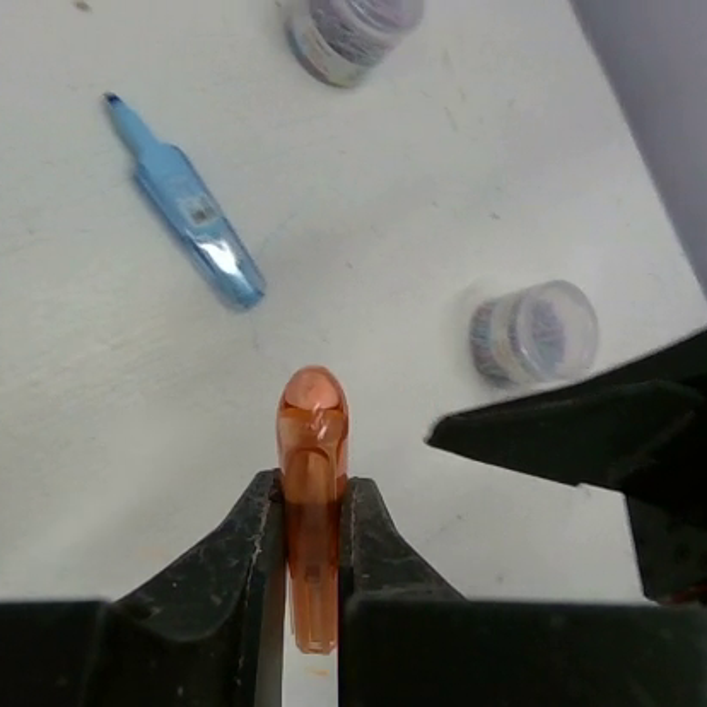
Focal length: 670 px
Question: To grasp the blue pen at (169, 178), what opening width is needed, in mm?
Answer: 26 mm

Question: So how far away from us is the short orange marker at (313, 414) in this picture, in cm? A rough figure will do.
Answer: 12 cm

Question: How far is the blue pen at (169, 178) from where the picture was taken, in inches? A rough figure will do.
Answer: 12 in

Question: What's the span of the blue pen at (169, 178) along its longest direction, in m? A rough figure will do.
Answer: 0.12 m

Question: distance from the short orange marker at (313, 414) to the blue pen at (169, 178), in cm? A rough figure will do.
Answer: 24 cm

